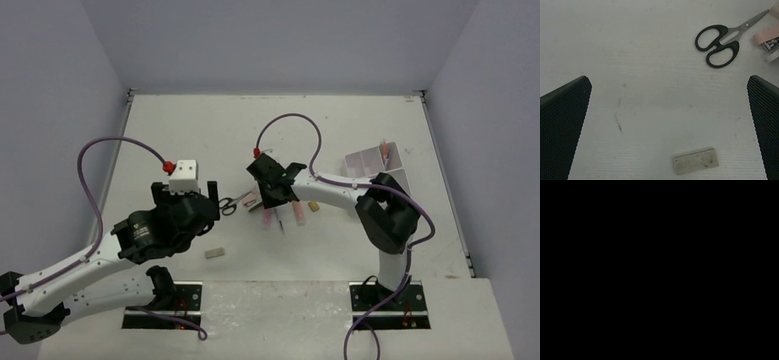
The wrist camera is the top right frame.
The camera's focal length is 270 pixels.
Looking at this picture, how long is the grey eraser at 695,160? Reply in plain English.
Around 0.056 meters long.
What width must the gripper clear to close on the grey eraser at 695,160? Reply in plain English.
About 0.023 meters, judging by the image.
